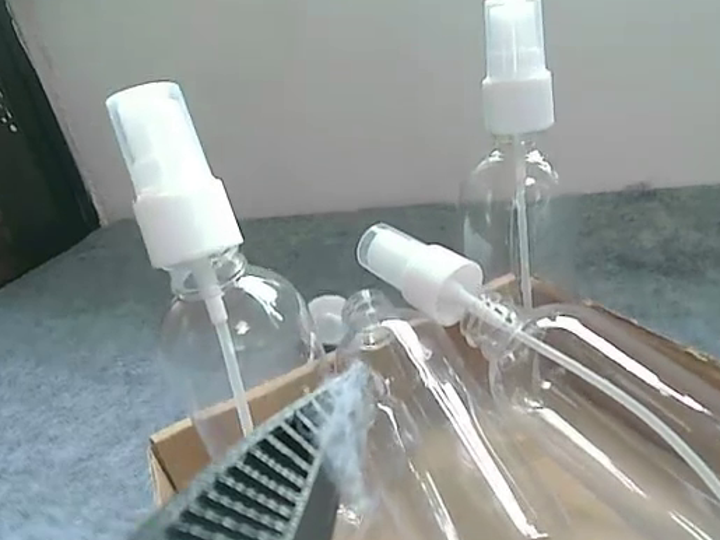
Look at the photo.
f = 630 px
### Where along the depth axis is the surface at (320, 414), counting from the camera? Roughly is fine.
It's roughly 11 centimeters from the lens.

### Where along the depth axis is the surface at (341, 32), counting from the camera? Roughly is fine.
It's roughly 42 centimeters from the lens.

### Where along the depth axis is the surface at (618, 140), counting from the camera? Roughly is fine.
It's roughly 39 centimeters from the lens.

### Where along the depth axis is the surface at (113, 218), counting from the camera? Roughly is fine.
It's roughly 58 centimeters from the lens.

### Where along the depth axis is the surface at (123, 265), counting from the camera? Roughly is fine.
It's roughly 48 centimeters from the lens.

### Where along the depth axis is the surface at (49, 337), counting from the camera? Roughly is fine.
It's roughly 40 centimeters from the lens.

